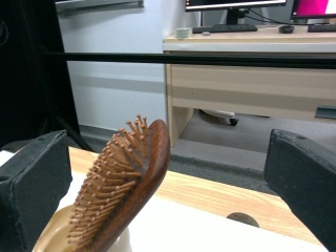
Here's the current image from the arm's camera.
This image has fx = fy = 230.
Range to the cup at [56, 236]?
About 218 mm.
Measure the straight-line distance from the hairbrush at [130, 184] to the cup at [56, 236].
Around 135 mm.
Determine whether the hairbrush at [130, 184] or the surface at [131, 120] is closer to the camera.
The hairbrush at [130, 184], I think.
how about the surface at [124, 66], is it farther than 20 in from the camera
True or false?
true
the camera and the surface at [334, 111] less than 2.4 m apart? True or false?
true
